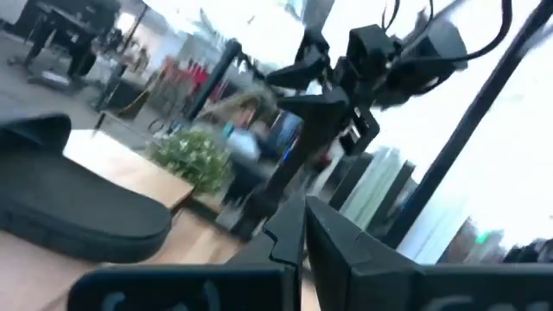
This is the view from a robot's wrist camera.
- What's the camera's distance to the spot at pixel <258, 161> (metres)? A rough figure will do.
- about 1.19 m
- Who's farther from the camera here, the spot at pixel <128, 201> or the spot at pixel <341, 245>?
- the spot at pixel <128, 201>
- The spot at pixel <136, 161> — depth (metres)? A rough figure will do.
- about 0.46 m
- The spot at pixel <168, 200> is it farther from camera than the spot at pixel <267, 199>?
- no
